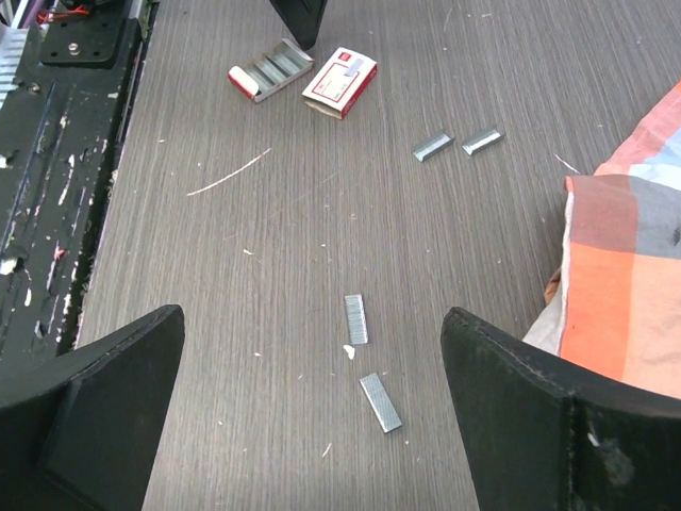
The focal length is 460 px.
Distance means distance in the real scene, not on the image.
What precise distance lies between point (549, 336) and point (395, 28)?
339mm

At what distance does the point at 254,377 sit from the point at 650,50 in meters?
0.471

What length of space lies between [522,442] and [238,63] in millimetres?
424

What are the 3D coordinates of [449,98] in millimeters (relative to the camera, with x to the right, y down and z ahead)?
(97, -141, 418)

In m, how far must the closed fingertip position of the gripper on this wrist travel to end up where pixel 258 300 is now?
0.187

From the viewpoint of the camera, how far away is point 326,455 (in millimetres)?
285

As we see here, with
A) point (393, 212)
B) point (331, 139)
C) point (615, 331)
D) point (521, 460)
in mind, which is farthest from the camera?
point (331, 139)

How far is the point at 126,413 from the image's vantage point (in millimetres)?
104

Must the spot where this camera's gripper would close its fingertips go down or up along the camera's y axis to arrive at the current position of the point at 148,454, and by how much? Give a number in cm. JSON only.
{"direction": "down", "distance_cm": 3.3}

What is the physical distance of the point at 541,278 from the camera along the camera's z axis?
344 millimetres

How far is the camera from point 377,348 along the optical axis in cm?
31.6

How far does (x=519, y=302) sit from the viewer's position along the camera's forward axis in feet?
1.097

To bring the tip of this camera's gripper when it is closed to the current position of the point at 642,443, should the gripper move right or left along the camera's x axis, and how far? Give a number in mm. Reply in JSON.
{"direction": "right", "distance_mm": 49}

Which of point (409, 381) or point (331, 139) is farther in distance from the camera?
point (331, 139)

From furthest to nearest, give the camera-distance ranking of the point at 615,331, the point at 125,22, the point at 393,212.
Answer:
1. the point at 125,22
2. the point at 393,212
3. the point at 615,331

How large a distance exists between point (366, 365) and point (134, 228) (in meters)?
0.206

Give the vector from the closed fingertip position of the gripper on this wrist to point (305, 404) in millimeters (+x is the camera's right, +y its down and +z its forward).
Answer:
(-12, 77, 150)

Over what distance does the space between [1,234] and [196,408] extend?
0.687 ft

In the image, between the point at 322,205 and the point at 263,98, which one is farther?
the point at 263,98

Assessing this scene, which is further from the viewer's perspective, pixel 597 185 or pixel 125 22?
pixel 125 22

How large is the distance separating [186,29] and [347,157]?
0.222 m

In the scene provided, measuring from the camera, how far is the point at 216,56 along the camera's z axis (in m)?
0.434

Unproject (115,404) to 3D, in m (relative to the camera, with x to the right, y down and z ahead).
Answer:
(-0.050, 0.033, 0.099)

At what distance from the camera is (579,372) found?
0.094m

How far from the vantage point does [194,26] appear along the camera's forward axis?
0.452 meters

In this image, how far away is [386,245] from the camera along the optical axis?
1.153 ft

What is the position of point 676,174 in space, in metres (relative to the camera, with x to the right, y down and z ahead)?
(0.244, -0.059, 0.346)
